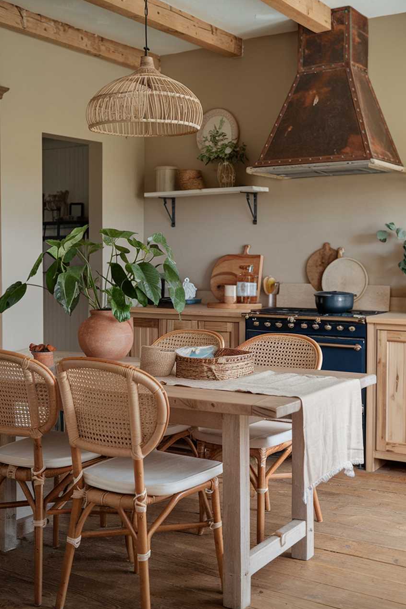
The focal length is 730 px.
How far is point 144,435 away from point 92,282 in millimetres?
914

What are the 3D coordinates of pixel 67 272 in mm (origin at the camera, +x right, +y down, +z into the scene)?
(-577, -135, 3128)

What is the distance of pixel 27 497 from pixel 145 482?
554 mm

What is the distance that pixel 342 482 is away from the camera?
4.25 m

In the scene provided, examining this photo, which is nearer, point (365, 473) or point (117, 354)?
point (117, 354)

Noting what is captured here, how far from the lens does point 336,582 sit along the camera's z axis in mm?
2933

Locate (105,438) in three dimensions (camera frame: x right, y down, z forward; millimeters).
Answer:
(-347, 476, 2634)

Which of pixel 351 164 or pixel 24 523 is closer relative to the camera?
pixel 24 523

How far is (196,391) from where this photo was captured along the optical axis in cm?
273

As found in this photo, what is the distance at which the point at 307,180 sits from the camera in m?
5.25

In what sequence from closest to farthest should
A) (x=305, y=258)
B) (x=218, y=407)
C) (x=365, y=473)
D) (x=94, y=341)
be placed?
(x=218, y=407), (x=94, y=341), (x=365, y=473), (x=305, y=258)

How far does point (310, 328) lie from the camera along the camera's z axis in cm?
462

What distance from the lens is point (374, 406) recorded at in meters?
4.45

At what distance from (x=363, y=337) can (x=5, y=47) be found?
2986 mm

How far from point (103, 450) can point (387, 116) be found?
131 inches

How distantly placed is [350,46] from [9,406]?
3.28 metres

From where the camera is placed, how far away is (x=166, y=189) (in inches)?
227

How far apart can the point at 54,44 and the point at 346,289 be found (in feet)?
8.84

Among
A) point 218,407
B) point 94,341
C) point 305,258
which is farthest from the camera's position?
point 305,258

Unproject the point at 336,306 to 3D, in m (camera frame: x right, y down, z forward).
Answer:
(0.85, 0.01, 4.67)

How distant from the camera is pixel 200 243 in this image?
579cm

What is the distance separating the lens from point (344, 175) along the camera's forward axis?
5.09 metres

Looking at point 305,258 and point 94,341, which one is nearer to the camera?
point 94,341
